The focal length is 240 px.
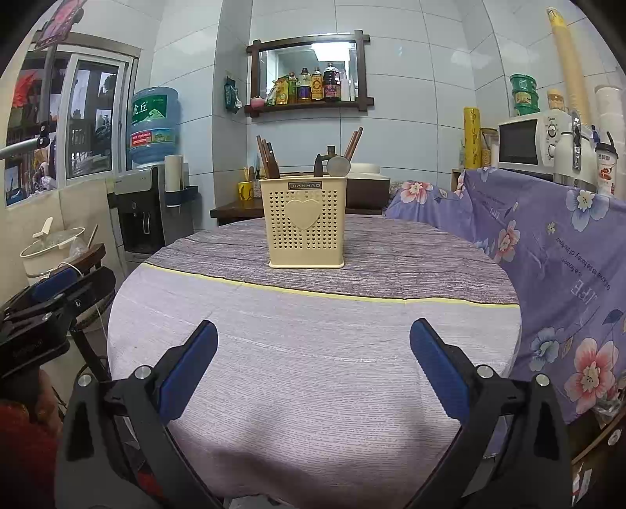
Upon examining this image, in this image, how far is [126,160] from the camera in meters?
0.96

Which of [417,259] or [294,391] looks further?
[417,259]

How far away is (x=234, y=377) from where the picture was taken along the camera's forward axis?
0.19 meters

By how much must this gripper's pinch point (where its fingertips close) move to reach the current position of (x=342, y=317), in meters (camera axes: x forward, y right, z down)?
(0.152, 0.033, 0.041)

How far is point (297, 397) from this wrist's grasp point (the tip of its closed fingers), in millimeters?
93

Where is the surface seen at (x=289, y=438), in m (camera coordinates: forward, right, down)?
(0.134, -0.017, 0.132)

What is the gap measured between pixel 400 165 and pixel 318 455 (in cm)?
143.1

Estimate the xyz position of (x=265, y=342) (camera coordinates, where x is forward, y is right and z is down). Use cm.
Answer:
(24.1, -5.2, 9.5)

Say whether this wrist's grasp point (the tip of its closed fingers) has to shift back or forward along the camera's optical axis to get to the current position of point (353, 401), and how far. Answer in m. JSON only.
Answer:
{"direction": "forward", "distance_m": 0.036}

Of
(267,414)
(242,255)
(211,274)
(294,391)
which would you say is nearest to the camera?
(267,414)

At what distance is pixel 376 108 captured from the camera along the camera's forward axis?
3.915ft

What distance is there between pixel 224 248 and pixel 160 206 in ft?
2.12

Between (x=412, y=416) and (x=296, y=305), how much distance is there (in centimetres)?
20.1

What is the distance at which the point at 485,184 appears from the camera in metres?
0.84

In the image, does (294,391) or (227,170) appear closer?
(294,391)

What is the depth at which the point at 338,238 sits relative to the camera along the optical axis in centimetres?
39.9

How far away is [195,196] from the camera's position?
41.28 inches

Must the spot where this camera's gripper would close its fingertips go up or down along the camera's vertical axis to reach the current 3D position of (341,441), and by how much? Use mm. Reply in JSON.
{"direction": "down", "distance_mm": 96}

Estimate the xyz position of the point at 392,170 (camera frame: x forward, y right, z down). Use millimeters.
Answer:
(1311, 463, -484)

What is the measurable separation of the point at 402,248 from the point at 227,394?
43.8cm

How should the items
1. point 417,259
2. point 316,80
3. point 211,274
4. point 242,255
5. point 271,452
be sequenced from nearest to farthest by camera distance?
point 271,452, point 211,274, point 417,259, point 242,255, point 316,80

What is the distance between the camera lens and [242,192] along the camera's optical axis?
1.30 meters

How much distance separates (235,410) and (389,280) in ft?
0.95

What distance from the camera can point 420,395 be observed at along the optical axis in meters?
0.16

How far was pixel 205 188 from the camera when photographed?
3.635 feet

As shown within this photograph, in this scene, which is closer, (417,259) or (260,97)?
(417,259)

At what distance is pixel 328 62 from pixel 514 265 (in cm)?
144.8
